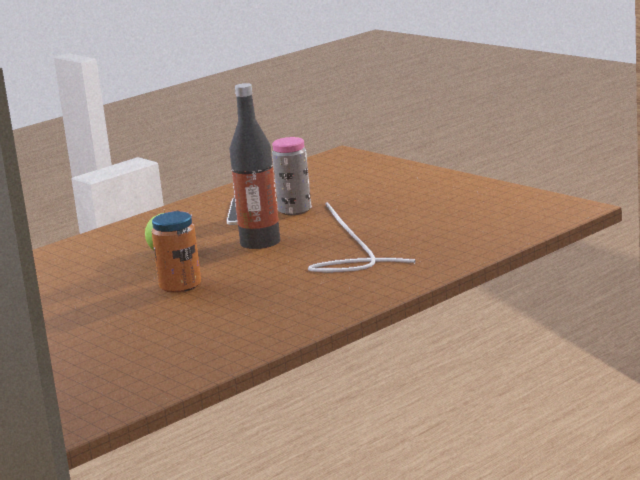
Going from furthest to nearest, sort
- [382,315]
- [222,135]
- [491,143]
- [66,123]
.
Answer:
[222,135] > [491,143] > [66,123] > [382,315]

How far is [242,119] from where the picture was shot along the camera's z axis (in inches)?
104.30

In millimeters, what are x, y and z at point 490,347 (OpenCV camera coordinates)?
(518, 327, 4450)

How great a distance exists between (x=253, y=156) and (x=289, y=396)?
171.6cm

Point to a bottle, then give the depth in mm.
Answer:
(253, 177), 2661 mm

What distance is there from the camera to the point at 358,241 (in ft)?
8.81

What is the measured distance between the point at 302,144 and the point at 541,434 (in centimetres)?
141.5

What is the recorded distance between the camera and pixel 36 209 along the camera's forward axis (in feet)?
20.27

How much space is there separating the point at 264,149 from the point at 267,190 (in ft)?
0.25

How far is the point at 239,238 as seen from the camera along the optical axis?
2.74 meters

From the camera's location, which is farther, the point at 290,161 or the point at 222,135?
the point at 222,135

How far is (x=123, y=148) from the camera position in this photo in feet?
22.85

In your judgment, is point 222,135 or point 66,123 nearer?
point 66,123

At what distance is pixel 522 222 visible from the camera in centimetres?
271.5

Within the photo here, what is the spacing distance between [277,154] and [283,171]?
35 millimetres

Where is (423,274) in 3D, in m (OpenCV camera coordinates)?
(0.177, 0.059, 2.512)

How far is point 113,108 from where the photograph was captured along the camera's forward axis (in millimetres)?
7731

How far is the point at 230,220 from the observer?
2852 mm
